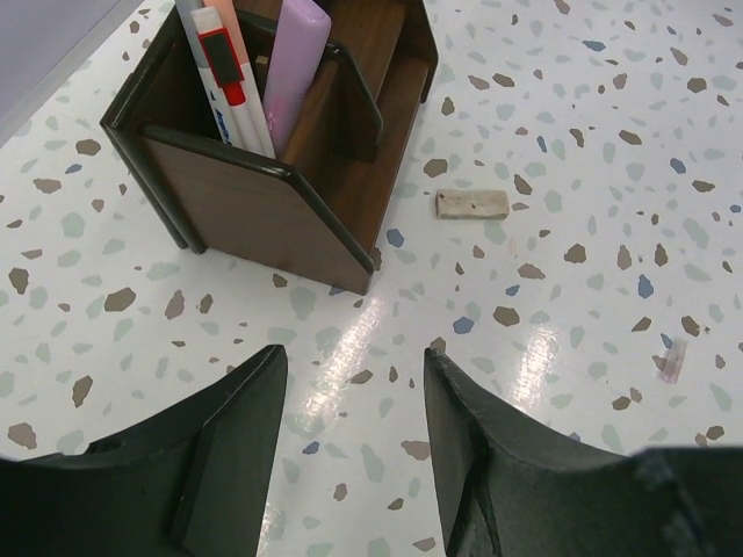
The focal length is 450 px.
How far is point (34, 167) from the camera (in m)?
0.336
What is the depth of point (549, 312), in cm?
32.9
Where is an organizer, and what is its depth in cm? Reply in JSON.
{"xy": [303, 214], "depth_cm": 22.5}
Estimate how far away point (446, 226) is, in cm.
34.6
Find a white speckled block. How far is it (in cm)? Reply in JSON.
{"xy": [489, 203], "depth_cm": 34.1}
